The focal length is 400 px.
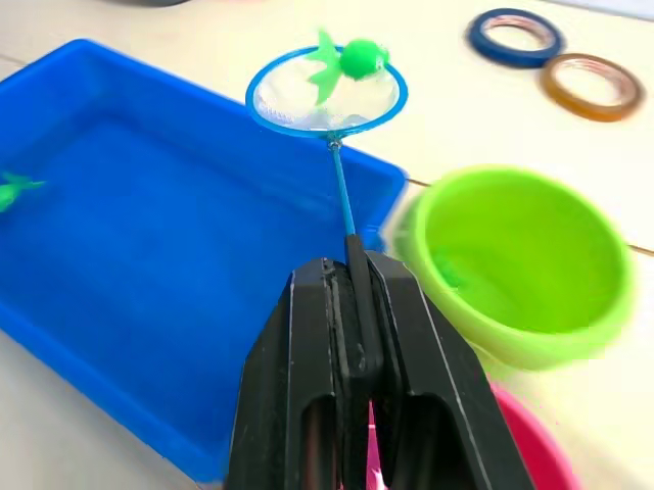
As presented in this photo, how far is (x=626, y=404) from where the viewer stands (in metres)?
0.231

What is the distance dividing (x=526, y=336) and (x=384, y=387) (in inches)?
5.39

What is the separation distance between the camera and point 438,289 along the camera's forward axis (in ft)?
0.606

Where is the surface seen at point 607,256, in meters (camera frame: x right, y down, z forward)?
(0.143, 0.008, 0.202)

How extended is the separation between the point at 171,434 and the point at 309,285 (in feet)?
0.448

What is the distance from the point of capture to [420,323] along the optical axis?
0.064 metres

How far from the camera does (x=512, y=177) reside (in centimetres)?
22.4

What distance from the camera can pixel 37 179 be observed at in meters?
0.308

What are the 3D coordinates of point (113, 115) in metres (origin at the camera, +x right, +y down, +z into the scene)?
(-0.187, -0.111, 0.348)

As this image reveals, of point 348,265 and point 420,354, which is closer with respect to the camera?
point 420,354

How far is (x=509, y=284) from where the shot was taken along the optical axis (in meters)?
0.257

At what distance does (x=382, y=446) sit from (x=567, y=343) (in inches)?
5.76

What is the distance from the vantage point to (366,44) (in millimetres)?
190

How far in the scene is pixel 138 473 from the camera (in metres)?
0.201

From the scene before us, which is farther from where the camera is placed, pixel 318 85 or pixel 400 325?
pixel 318 85

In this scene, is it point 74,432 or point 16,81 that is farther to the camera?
point 16,81

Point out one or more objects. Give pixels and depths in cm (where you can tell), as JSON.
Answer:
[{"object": "green bucket", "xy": [517, 262]}, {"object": "fish", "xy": [344, 58], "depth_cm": 18.4}]

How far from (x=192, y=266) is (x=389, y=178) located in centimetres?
14.5
